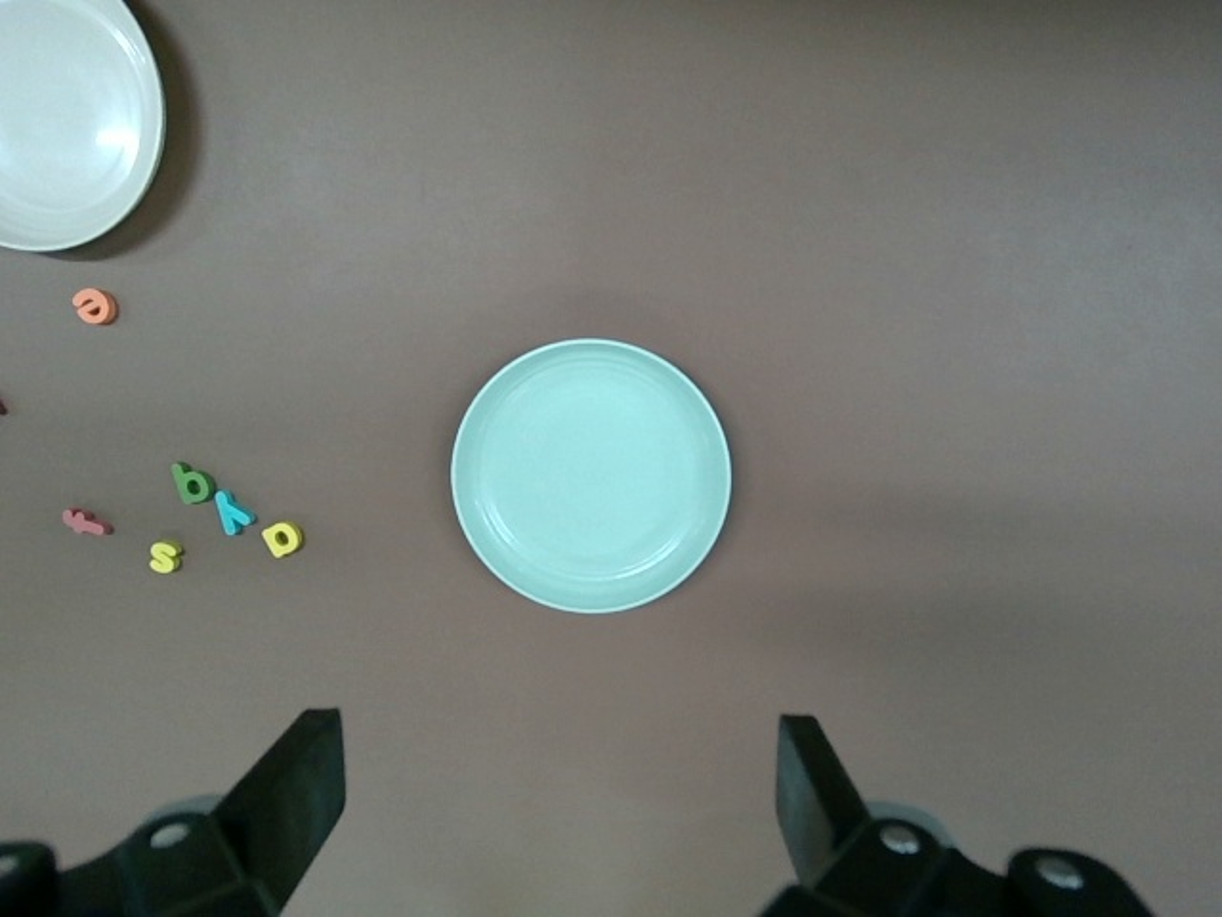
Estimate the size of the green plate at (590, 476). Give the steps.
Real size ≈ 20.0 cm
Edge pixels: (451, 476), (732, 476)
Size in pixels = 732 - 451 = 281 px
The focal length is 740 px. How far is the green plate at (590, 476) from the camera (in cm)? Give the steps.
Distance = focal length × real size / size in pixels = 740 × 20.0 / 281 = 52.7 cm
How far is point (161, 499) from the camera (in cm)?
57.3
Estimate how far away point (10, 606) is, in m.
0.60
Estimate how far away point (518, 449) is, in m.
0.54
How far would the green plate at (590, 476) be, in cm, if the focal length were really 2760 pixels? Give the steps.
Distance = focal length × real size / size in pixels = 2760 × 20.0 / 281 = 196.4 cm
